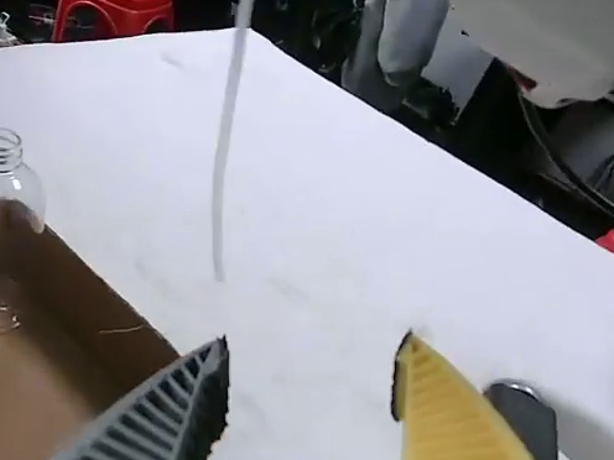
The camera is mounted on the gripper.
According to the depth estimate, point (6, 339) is 13.8 inches from the camera.
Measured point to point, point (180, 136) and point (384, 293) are 11.4 inches apart.
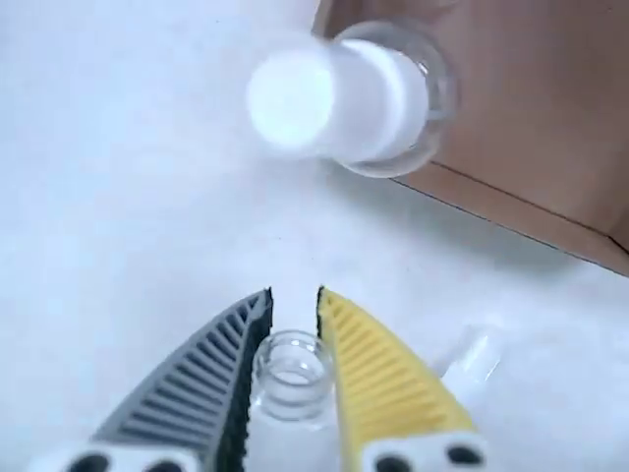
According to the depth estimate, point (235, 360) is 4.0 inches from the camera.
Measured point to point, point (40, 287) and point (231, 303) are 5.3 inches apart.
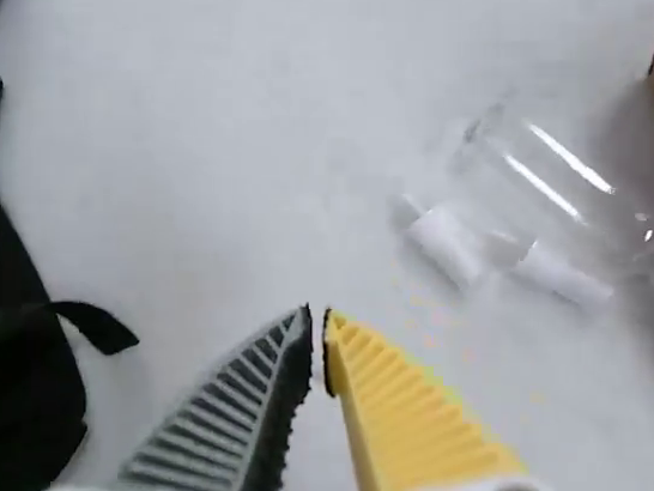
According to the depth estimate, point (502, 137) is 10.3 inches from the camera.
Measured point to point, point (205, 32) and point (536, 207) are 8.7 inches apart.
